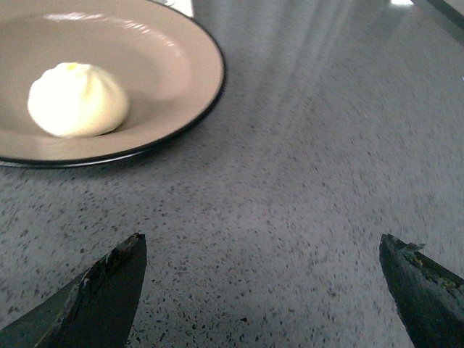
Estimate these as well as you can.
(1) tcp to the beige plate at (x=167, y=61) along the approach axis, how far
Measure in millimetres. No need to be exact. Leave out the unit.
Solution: 210
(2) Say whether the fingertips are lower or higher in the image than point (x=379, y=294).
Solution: higher
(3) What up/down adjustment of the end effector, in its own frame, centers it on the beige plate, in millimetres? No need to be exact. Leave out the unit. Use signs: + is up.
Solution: 29
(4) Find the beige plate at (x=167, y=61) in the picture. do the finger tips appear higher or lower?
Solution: lower
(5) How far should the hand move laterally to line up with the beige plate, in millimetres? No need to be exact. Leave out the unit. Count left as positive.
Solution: 69
